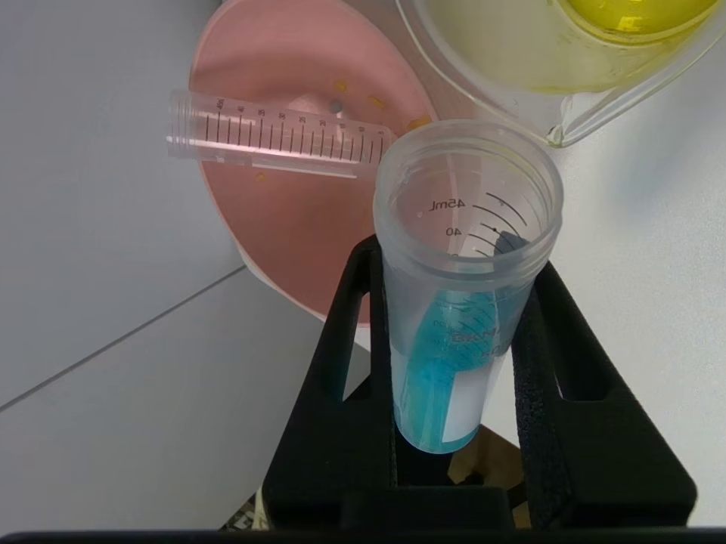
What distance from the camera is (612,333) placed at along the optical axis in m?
0.241

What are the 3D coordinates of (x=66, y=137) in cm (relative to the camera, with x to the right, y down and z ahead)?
(-15.2, -7.0, 26.4)

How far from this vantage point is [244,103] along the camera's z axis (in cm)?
22.5

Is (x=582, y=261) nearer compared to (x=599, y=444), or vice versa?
(x=599, y=444)

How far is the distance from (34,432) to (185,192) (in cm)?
18.4

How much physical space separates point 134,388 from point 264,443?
26.5cm

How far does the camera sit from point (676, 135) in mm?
183

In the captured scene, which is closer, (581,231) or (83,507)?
(581,231)

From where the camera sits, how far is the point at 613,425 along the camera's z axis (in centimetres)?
7.0

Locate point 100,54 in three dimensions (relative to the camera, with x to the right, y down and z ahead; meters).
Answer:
(-0.132, -0.111, 0.257)

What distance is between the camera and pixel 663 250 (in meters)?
0.206

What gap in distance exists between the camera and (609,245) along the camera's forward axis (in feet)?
0.725

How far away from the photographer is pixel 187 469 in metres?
0.503

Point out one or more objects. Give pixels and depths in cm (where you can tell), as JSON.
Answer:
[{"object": "pink bowl", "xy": [289, 219], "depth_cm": 27.6}, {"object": "beaker", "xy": [530, 75]}]

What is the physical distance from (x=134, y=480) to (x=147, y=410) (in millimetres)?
75

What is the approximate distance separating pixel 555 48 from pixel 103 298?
30.2 cm

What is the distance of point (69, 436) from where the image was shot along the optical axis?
35.9cm

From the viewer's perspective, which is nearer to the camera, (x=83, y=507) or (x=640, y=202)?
(x=640, y=202)
